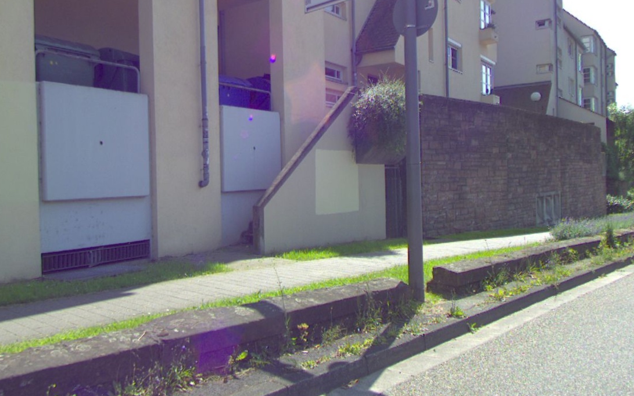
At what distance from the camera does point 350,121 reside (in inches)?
517

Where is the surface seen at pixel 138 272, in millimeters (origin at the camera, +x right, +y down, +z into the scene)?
(-2488, 1004, 7802)

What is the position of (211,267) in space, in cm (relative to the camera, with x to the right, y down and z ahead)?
(-153, 97, 820)

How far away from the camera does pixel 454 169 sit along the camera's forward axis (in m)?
16.5

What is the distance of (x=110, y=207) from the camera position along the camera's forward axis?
8.50 meters

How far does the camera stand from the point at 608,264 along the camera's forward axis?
36.8ft

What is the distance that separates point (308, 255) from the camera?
10.1 meters

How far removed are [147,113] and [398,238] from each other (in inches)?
264

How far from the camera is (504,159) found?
61.7ft

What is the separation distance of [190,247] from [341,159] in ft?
13.9

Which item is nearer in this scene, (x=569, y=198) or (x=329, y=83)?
(x=329, y=83)

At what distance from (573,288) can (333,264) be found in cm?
349

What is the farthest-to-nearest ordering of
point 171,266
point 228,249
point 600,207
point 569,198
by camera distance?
1. point 600,207
2. point 569,198
3. point 228,249
4. point 171,266

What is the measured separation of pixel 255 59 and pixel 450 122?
609 centimetres

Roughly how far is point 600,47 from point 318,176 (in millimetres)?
54458

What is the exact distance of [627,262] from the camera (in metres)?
12.5

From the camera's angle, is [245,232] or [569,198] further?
[569,198]

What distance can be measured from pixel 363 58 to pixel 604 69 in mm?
48995

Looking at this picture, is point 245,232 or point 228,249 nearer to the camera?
point 228,249

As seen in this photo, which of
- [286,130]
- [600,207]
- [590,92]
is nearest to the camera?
[286,130]

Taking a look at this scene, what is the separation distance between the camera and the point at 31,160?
7.16m

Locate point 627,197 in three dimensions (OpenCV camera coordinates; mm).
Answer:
(19251, -114, 40157)

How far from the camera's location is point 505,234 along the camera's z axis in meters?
16.7
